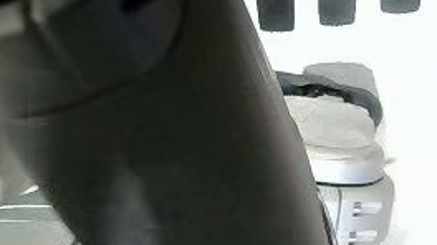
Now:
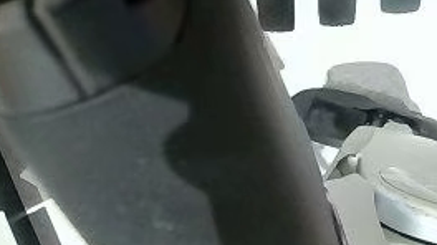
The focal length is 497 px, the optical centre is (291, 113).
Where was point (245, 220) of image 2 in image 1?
on the gripper
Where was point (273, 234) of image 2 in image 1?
on the gripper
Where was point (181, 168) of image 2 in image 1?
on the gripper
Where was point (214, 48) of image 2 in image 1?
on the gripper
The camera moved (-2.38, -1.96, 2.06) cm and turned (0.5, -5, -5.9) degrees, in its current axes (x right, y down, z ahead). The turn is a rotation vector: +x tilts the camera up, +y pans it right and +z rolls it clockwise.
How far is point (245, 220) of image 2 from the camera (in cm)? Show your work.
In image 1: it moves with the camera, so can't triangulate
Estimated depth ~ 7.3 cm
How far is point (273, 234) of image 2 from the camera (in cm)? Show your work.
In image 1: it moves with the camera, so can't triangulate
Estimated depth ~ 7.7 cm
